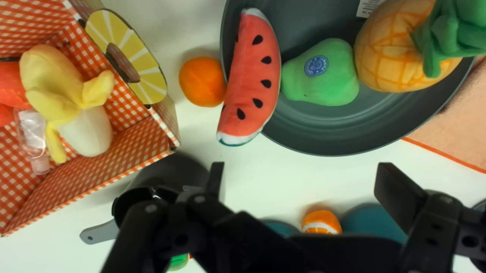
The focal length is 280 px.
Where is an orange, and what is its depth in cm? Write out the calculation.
Location: (202, 81)
Endpoints: (195, 57), (209, 107)
Apparent span = √((209 - 195)² + (107 - 57)²) = 52 px
Physical span ≈ 5.4 cm
Distance from the camera = focal length × physical span / apparent span = 280 × 5.4 / 52 = 29.1 cm
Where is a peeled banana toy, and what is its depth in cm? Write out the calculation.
Location: (71, 102)
Endpoints: (61, 53), (85, 156)
Apparent span = √((85 - 61)² + (156 - 53)²) = 106 px
Physical span ≈ 11.3 cm
Distance from the camera = focal length × physical span / apparent span = 280 × 11.3 / 106 = 29.8 cm
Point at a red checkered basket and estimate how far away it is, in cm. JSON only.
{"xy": [95, 174], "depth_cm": 31.1}
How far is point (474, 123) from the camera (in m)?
0.35
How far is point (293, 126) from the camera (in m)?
0.34
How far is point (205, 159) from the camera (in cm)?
38.9
